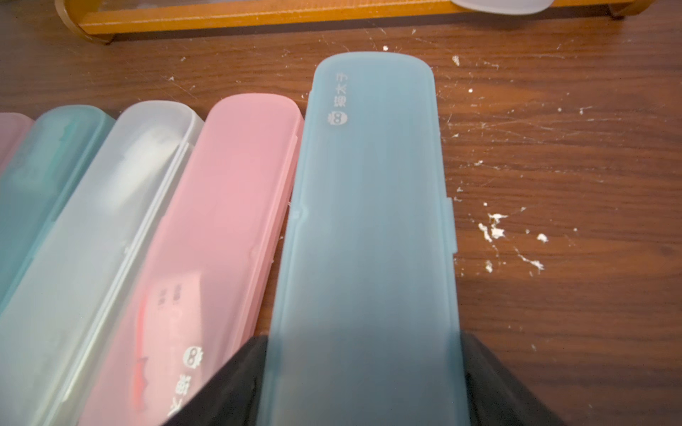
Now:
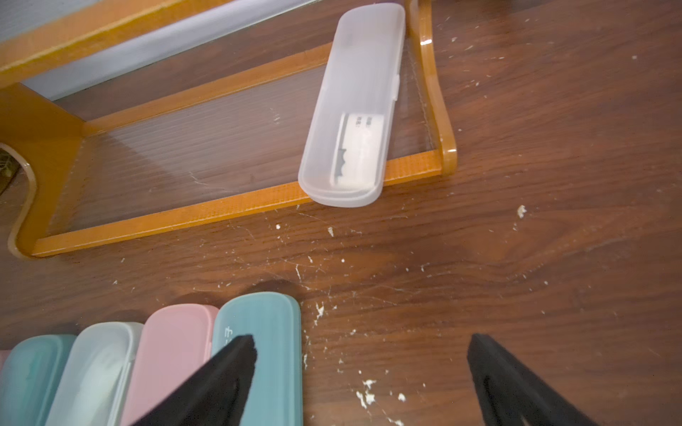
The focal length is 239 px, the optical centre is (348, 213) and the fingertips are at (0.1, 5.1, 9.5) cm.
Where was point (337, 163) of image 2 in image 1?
out of view
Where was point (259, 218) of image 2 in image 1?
[361, 37]
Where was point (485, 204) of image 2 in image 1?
[676, 56]
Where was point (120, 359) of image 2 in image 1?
[176, 138]
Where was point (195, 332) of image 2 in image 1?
[279, 124]
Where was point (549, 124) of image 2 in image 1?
out of view
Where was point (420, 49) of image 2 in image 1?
out of view
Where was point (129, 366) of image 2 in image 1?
[187, 146]
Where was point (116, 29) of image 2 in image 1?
out of view
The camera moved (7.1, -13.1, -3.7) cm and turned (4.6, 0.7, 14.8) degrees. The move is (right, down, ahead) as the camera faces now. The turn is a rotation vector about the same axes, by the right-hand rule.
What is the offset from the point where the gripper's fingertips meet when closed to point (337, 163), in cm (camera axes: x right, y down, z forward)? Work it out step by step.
Same point in image 1: out of view, so can't triangulate
Depth by eye ≈ 21.2 cm
Right of the camera ≈ -1.0 cm
Down from the camera ≈ -4.1 cm
From the fingertips = (right, down, depth) - fingertips = (-1.0, -4.1, 21.2) - (0.1, 5.1, 9.5) = (-1.1, -9.2, 11.7) cm
Is that point where the fingertips would close? no
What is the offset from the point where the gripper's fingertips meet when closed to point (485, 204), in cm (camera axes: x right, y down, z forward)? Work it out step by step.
Same point in image 1: (676, 56)
Lens distortion: small
Corrected for the turn = (676, 56) rotated by (-4.6, -0.7, -14.8) degrees = (604, 13)
Disparity in y = 13 - 204 = -191 px
Pixels from centre = 13 - 213 = -200 px
Depth = (focal length · move down - pixels from centre · move ahead) / disparity = (239 · (-13.1) - (-200) · (-3.7)) / (-191) = (-3130.9 - 740) / (-191) = -3870.9 / (-191) = 20.3 cm
Right of the camera ≈ 11.5 cm
Down from the camera ≈ -0.7 cm
From the fingertips = (right, down, depth) - fingertips = (11.5, -0.7, 20.3) - (0.1, 5.1, 9.5) = (11.4, -5.8, 10.8) cm
Is that point where the fingertips would close? no
